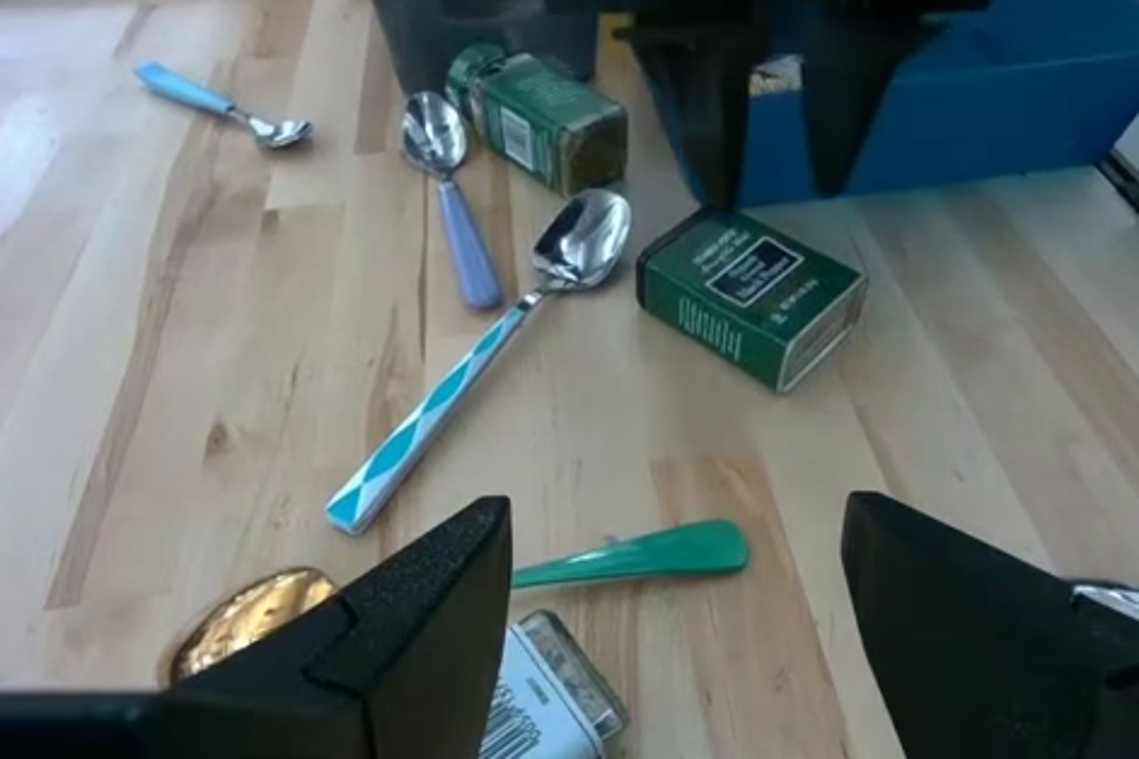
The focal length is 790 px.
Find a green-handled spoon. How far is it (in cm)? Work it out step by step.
Position in the image: (695, 549)
Edges: (538, 564), (742, 543)
Apparent span = √((742 − 538)² + (564 − 543)²) = 205 px
Actual span ≈ 7.2 cm
Distance = focal length × actual span / apparent span = 790 × 7.2 / 205 = 27.7 cm
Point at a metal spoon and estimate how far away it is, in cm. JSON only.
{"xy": [579, 250], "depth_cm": 36.5}
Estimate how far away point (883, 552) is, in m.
0.093
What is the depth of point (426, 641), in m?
0.071
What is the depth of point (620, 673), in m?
0.252
